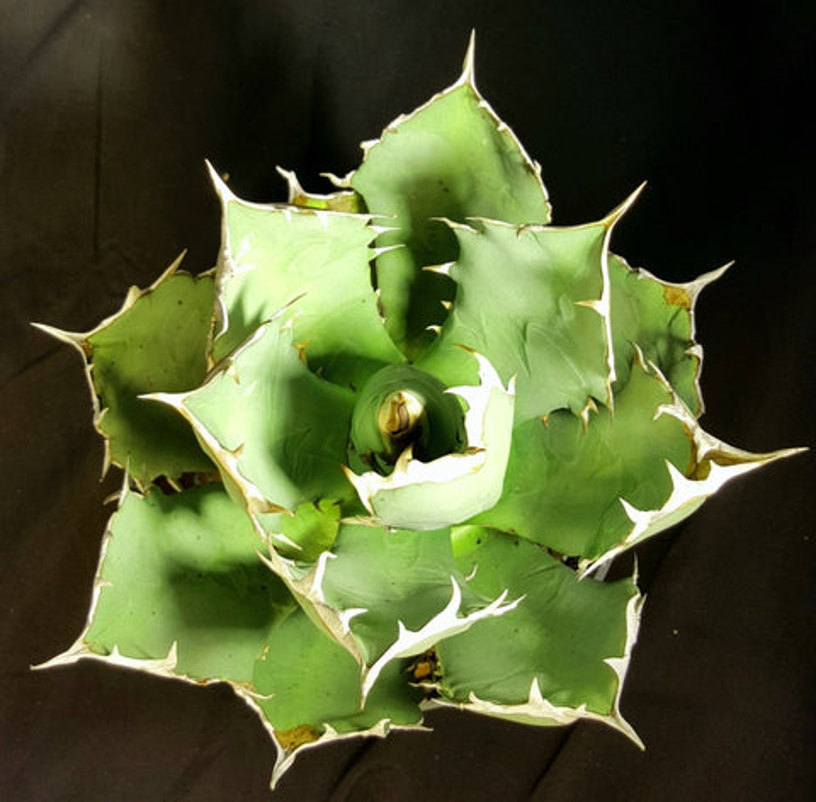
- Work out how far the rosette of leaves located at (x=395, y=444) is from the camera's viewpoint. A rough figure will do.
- 48 centimetres from the camera.
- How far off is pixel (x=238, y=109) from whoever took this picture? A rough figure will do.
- I'd say 63 centimetres.
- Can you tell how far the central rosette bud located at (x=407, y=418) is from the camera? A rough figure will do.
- Around 47 centimetres.
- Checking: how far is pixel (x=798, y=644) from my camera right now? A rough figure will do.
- About 59 centimetres.
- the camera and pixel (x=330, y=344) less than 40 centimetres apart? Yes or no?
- No
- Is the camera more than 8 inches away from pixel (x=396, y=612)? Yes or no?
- Yes
